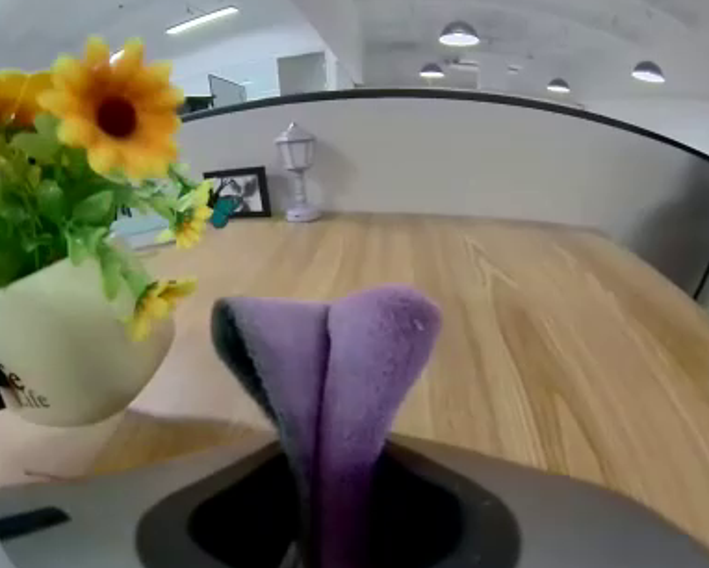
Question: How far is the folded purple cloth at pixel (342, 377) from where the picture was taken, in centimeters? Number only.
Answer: 7.3

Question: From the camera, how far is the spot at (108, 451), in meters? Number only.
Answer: 0.138

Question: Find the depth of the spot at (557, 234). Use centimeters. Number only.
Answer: 49.8

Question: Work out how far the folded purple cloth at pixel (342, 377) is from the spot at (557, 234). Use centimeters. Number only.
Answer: 60.6

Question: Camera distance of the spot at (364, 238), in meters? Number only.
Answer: 0.469

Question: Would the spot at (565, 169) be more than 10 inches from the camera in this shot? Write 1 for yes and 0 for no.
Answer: 1

